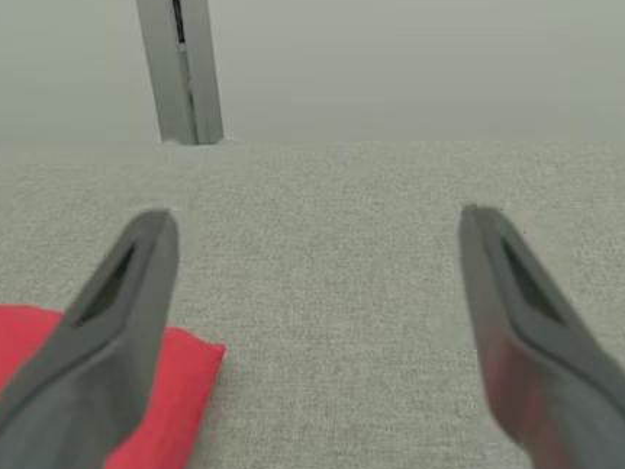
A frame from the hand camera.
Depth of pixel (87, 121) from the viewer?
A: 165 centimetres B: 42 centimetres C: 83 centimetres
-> C
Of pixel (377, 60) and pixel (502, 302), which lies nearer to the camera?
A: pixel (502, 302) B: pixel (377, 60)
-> A
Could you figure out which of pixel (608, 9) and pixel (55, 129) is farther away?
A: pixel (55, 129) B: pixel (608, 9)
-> A
